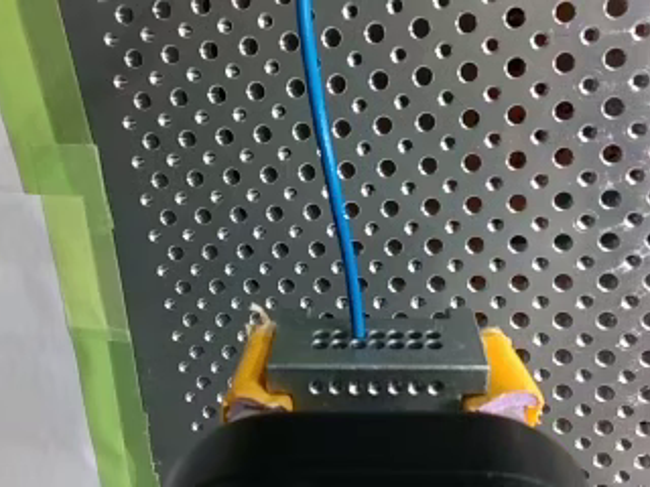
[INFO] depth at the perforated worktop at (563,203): 0.279 m
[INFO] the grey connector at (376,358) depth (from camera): 0.109 m
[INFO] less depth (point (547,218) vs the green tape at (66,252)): Point (547,218)
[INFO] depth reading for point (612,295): 0.282 m
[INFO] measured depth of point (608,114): 0.260 m
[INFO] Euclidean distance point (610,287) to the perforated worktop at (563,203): 0.047 m
